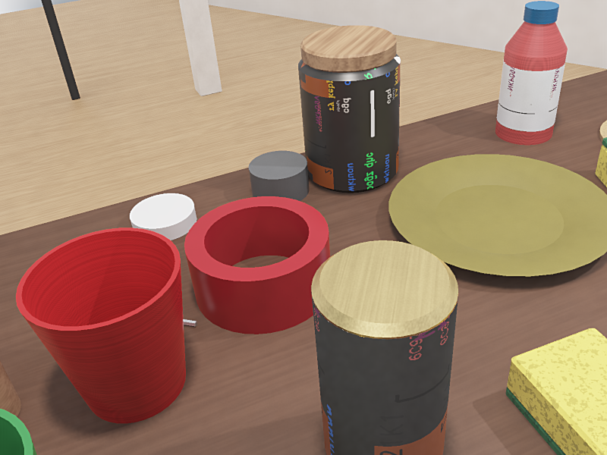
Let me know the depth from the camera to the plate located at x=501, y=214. Roughly 51.3 cm
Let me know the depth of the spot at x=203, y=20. Roughly 244.4 cm
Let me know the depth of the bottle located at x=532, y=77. Roughly 57.8 cm
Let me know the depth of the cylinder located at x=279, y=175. Roughly 54.5 cm
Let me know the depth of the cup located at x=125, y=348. Roughly 32.4 cm
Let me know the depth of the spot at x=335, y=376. Roughly 27.9 cm
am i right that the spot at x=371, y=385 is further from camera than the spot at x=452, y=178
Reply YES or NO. NO
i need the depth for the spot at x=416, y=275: Roughly 27.5 cm
